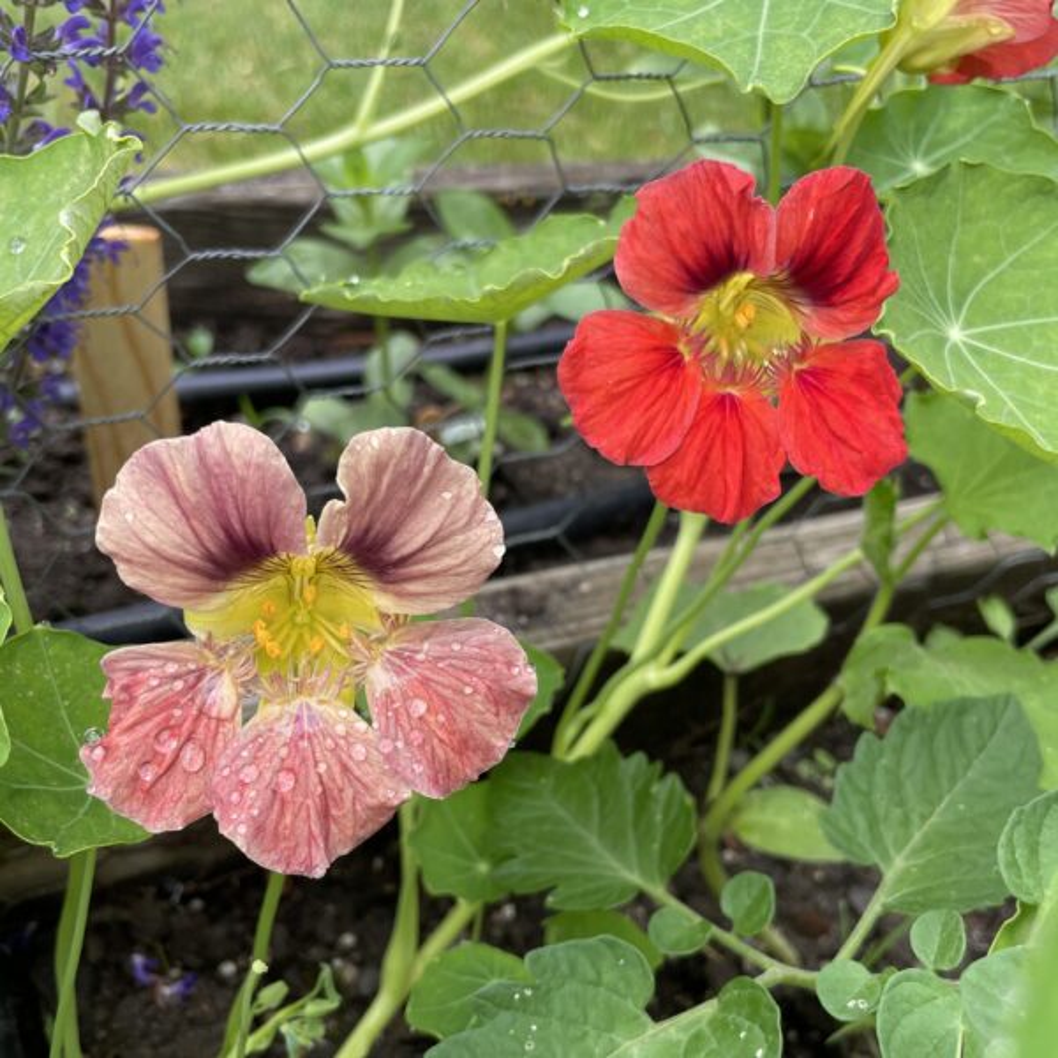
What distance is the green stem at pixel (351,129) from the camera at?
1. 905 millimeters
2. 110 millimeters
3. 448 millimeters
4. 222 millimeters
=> 3
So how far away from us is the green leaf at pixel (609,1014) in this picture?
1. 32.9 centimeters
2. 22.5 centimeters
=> 1
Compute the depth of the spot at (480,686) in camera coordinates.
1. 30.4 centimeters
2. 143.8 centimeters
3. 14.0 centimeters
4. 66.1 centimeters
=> 1
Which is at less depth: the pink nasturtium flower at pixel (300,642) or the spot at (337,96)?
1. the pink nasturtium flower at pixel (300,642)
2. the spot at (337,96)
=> 1
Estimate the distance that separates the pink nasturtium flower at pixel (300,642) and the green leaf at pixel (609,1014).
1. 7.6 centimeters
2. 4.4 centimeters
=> 1
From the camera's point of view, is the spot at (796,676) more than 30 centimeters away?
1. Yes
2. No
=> 1
